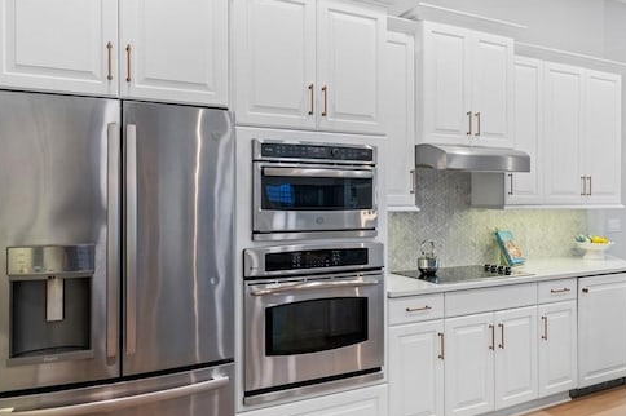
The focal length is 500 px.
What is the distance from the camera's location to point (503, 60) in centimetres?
341

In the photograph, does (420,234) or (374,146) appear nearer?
(374,146)

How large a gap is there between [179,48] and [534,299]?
2.59 m

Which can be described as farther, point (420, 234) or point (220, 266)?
point (420, 234)

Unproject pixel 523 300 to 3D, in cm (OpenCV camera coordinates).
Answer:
(134, 59, 315)

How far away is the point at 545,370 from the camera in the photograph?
3244 mm

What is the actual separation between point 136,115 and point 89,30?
389mm

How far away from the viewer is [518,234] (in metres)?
3.97

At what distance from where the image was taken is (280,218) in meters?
2.43

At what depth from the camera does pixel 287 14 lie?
251cm

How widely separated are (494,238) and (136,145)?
9.05 feet

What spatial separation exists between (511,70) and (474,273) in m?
1.44

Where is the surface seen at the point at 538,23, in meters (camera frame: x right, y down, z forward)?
(1.87, -1.52, 4.03)

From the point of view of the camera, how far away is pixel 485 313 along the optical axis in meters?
3.00

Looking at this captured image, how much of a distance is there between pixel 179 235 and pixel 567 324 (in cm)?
266

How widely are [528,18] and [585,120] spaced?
0.95 meters

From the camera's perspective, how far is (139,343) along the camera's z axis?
7.02ft

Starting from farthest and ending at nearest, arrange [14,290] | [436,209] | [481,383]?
1. [436,209]
2. [481,383]
3. [14,290]

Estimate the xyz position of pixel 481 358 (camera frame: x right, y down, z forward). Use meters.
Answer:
(1.02, 0.91, 2.99)

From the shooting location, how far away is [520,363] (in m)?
3.14

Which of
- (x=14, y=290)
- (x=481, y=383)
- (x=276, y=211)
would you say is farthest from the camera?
(x=481, y=383)

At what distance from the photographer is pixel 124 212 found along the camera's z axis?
6.91 feet
